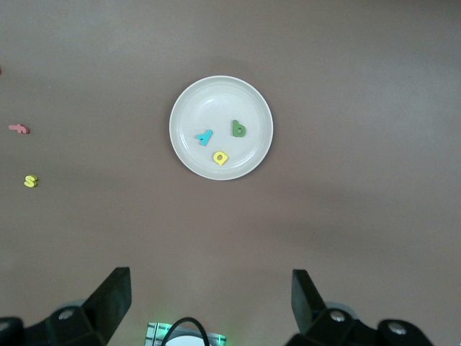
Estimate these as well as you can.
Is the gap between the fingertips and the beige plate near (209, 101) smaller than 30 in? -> yep
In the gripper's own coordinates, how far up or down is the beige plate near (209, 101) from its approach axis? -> up 6.1 in
